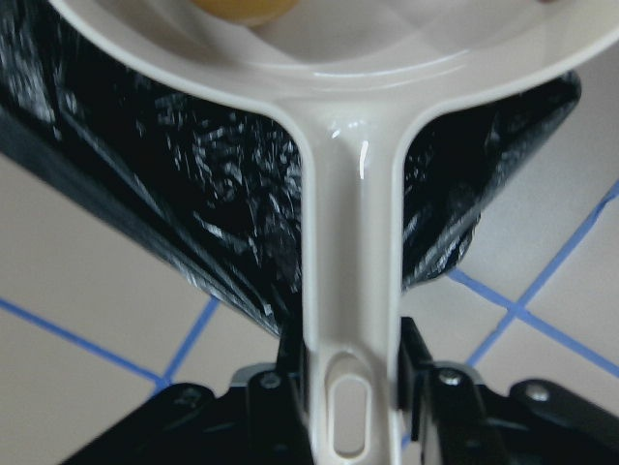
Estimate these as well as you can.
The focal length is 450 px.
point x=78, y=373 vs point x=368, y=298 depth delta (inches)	11.2
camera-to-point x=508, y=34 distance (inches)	6.7
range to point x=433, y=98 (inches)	5.7
